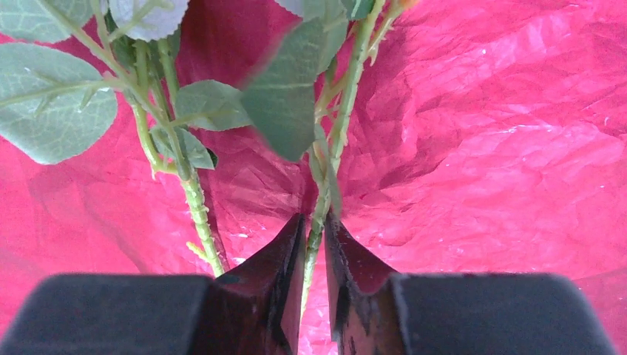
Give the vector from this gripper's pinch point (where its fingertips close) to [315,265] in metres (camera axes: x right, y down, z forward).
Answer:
(0.000, 0.023, 0.008)

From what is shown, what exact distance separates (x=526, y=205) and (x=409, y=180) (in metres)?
0.053

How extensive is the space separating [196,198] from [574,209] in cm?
16.3

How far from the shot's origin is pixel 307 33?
0.283 ft

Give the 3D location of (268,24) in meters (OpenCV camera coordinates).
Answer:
(-0.017, -0.054, 0.110)

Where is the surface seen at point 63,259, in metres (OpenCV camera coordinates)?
(-0.138, 0.043, 0.173)

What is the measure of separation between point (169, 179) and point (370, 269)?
10.4 centimetres

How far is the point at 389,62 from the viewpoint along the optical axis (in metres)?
0.114

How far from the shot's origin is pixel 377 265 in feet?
0.278

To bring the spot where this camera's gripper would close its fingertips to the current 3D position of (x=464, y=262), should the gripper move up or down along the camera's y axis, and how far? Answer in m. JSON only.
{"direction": "down", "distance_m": 0.022}

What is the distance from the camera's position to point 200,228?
5.52 inches

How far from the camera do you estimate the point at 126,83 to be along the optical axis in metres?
0.090

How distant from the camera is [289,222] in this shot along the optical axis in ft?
0.426

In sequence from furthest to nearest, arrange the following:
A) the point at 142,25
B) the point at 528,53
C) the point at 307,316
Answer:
1. the point at 307,316
2. the point at 528,53
3. the point at 142,25

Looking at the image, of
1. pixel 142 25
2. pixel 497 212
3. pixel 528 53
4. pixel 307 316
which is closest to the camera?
pixel 142 25

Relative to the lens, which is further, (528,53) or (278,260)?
(528,53)

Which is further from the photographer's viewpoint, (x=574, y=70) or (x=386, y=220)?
(x=386, y=220)

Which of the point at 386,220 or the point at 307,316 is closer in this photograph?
the point at 386,220

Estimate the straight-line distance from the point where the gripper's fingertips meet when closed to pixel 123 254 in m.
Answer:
0.106

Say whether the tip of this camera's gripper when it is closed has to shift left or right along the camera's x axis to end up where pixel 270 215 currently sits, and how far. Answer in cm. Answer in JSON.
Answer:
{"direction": "left", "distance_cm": 2.1}

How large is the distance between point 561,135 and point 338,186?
0.088 m

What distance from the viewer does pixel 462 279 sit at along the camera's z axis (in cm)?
3.3

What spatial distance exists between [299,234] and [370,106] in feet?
0.184

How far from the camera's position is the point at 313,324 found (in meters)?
0.187

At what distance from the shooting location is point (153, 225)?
0.157 m

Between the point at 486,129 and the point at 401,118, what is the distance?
3.3 cm

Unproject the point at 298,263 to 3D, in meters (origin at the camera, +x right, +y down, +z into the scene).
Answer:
(-0.007, 0.032, 0.125)
